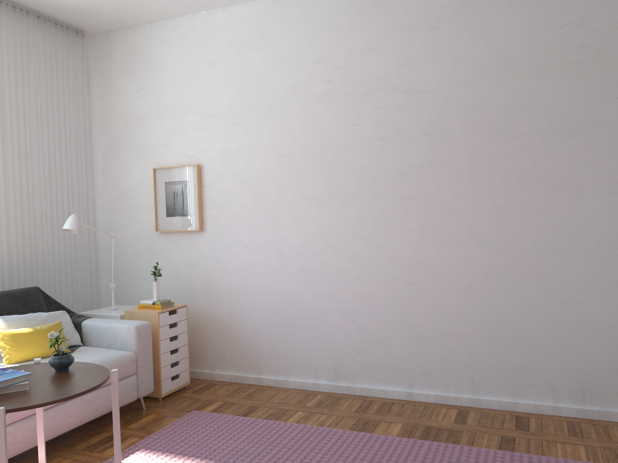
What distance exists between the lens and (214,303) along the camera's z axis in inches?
167

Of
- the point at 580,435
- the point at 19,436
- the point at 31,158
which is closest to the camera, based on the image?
the point at 19,436

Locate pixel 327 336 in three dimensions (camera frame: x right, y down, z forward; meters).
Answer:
(0.13, 0.70, 3.89)

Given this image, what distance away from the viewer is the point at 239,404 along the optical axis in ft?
12.1

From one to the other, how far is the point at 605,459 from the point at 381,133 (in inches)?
90.9

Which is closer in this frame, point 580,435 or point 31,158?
point 580,435

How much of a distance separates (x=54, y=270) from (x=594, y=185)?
386 centimetres

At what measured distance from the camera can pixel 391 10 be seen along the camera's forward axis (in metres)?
3.60

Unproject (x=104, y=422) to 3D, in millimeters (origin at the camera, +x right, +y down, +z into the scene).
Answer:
(-1310, 1162, 3422)

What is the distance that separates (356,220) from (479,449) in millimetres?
1656

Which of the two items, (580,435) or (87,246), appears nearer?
(580,435)

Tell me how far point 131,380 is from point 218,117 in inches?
80.4

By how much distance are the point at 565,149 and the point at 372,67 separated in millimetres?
1363

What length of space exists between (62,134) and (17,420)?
2.43 m

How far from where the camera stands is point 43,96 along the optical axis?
412 cm

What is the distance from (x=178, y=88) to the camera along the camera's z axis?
4.29m

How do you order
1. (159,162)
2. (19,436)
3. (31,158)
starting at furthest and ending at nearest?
(159,162)
(31,158)
(19,436)

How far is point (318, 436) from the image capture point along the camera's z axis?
306 centimetres

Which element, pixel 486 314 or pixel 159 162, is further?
pixel 159 162

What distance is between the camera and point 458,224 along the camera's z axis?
3.50 m

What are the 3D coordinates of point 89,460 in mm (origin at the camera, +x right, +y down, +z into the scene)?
(-1179, 1178, 2869)

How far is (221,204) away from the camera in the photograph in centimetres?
419

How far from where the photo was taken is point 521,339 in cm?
338
